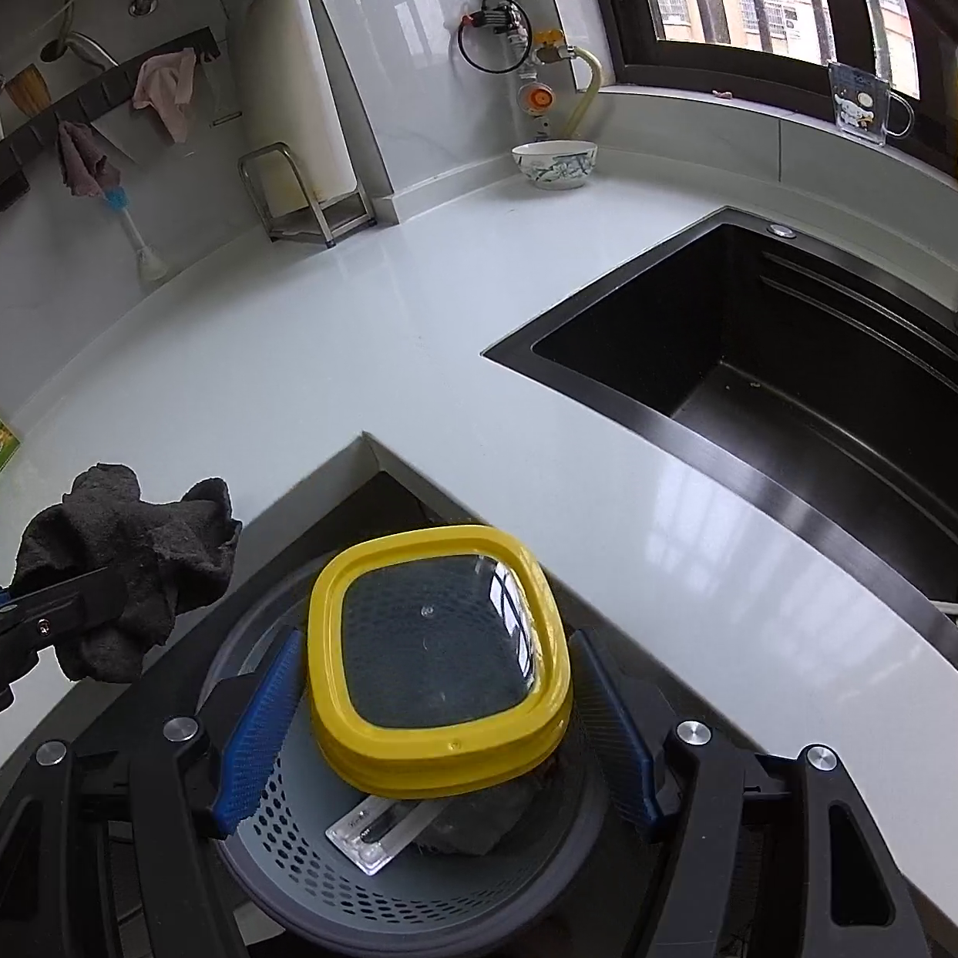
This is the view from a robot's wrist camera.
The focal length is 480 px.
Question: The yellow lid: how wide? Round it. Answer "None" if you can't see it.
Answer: 6 cm

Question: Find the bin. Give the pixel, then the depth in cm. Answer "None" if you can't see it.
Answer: (405, 887), 28 cm

